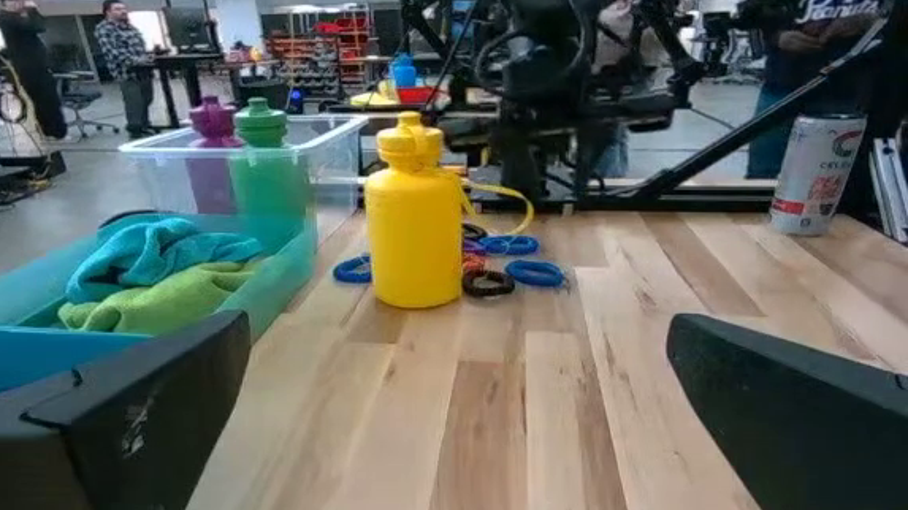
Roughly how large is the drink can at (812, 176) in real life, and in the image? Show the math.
Actual span ≈ 14.6 cm
Opposite edges: (794, 233), (833, 115)
Span in pixels = √((833 − 794)² + (233 − 115)²) = 124 px
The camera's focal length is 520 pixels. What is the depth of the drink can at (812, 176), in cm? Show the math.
Depth = focal length × actual span ÷ span in pixels = 520 × 14.6 ÷ 124 = 61.2 cm
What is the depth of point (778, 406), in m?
0.073
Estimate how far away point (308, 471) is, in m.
0.319
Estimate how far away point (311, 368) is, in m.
0.421
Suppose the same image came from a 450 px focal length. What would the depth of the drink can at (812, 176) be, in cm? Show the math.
Depth = focal length × actual span ÷ span in pixels = 450 × 14.6 ÷ 124 = 53.0 cm
